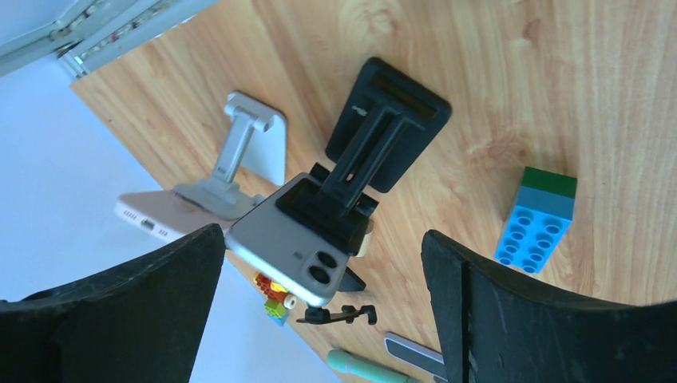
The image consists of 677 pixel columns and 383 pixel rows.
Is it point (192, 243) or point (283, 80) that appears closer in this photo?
point (192, 243)

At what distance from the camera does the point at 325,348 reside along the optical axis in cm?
88.3

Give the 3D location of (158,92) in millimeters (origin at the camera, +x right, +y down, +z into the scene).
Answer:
(-210, -116, 404)

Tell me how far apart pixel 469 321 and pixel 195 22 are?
31.2 cm

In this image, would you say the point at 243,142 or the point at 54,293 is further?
the point at 243,142

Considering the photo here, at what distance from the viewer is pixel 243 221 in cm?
20.2

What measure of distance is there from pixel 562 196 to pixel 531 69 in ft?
0.27

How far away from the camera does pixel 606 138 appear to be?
19.6 cm

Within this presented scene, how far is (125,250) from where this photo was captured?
1.956 ft

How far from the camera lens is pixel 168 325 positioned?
0.10 meters

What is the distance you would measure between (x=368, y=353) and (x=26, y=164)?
685 mm

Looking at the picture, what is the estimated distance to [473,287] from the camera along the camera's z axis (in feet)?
0.29

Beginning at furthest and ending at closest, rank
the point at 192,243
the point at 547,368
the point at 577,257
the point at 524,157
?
the point at 577,257 > the point at 524,157 > the point at 192,243 > the point at 547,368

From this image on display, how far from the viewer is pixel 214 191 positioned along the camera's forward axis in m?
0.32

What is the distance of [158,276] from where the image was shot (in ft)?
0.31

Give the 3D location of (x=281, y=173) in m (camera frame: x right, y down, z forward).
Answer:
(-0.060, -0.018, 0.382)

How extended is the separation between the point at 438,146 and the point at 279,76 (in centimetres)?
14.3

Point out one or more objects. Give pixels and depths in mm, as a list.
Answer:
- black hinged plastic stand (400, 104): 221 mm
- silver-grey slab phone (272, 240): 200 mm
